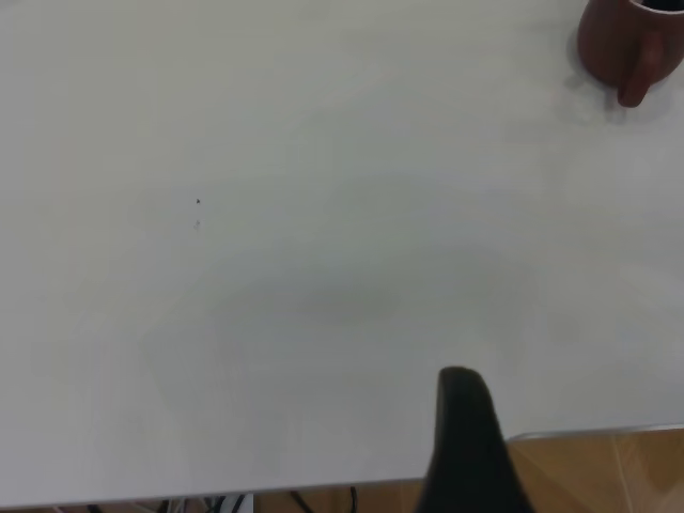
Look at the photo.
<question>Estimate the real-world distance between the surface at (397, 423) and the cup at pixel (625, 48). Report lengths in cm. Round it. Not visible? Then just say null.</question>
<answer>They're about 36 cm apart.</answer>
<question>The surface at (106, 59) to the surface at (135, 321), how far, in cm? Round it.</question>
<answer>I'd say 27 cm.</answer>
